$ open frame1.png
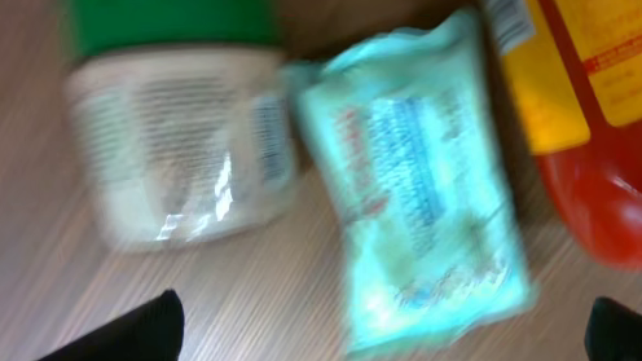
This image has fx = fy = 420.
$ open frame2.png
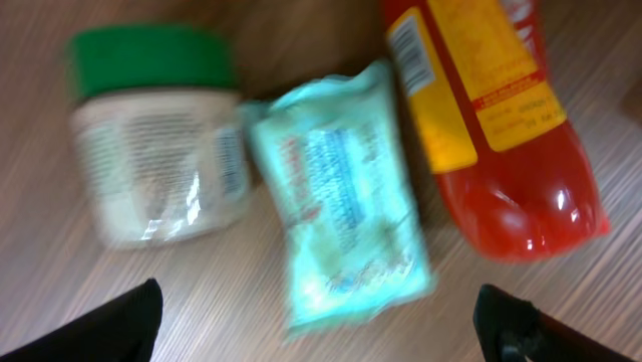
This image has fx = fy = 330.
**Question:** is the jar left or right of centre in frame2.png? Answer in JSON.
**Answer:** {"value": "left"}

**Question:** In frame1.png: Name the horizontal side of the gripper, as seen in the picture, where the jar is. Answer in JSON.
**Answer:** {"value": "left"}

